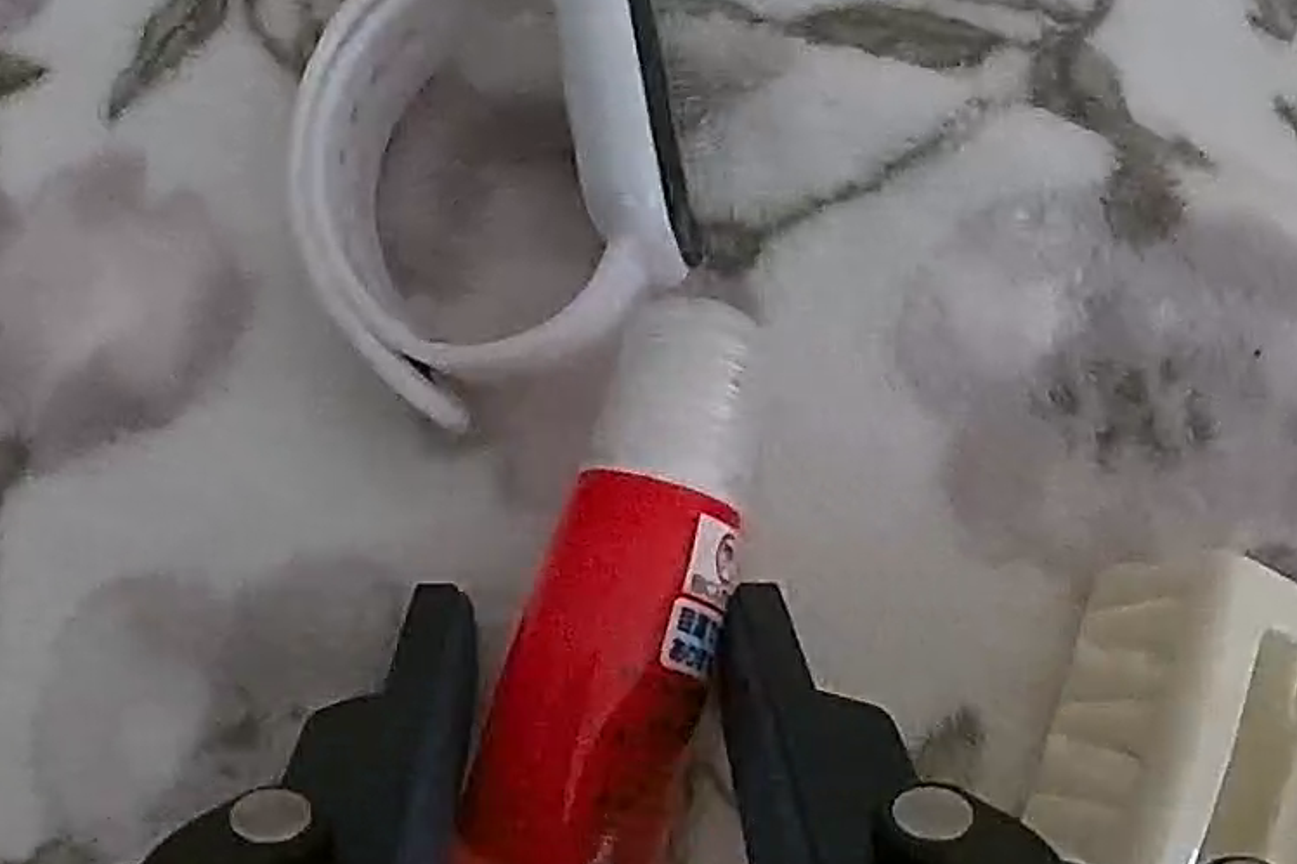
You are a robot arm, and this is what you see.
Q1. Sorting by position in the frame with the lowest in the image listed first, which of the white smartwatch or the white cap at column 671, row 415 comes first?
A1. the white cap

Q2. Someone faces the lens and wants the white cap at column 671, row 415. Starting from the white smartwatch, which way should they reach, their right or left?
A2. left

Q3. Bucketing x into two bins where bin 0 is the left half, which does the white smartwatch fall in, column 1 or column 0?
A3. column 0

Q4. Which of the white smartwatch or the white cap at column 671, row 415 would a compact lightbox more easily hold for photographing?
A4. the white cap

